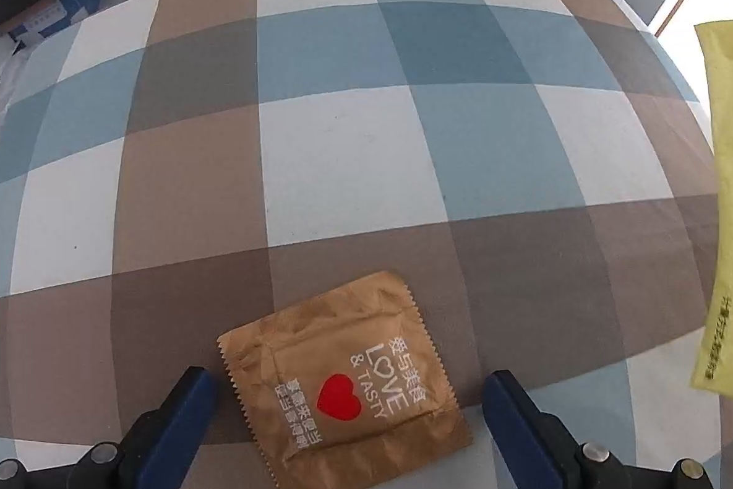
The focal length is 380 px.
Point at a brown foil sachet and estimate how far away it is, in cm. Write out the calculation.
Position in the image: (345, 390)
Endpoints: (251, 429), (436, 353)
Size in the image = √((436 − 251)² + (429 − 353)²) = 200 px
Actual size ≈ 6.3 cm
Depth = focal length × actual size ÷ size in the image = 380 × 6.3 ÷ 200 = 12.0 cm
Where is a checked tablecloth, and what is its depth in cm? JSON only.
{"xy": [348, 151], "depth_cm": 13.7}
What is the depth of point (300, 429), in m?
0.11
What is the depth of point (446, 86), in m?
0.15
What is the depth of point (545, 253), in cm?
12.7
